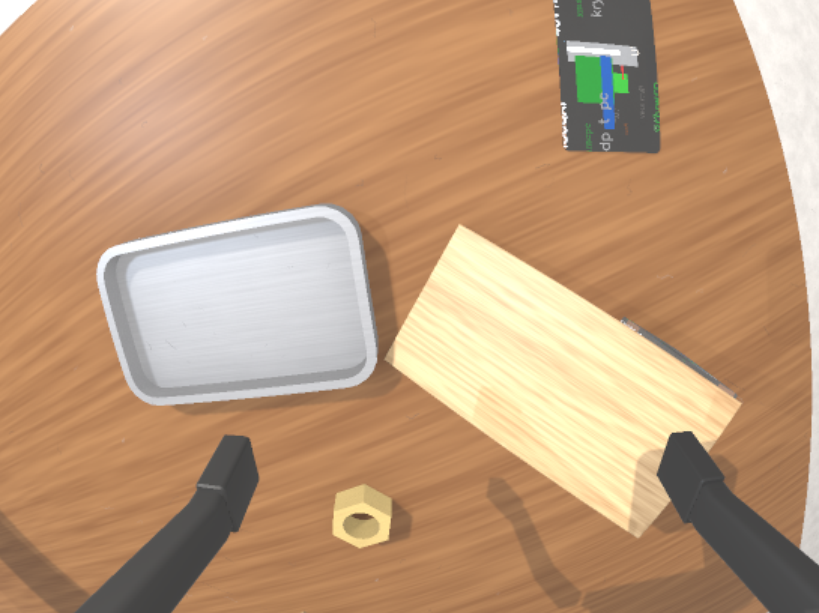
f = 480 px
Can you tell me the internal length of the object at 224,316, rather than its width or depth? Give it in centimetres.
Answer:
Around 12.8 cm
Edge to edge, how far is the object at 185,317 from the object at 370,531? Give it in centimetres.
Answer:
Around 7.1 cm
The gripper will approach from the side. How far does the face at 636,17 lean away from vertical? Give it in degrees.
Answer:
Around 90 degrees
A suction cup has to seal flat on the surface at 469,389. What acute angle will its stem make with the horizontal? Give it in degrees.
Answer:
Around 59 degrees
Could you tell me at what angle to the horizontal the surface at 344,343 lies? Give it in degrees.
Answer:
Around 0 degrees
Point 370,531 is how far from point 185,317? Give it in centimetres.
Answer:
Around 15.8 cm
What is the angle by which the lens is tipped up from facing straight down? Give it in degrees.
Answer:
Around 17 degrees
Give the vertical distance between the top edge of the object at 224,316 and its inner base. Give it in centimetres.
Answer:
Around 1.2 cm
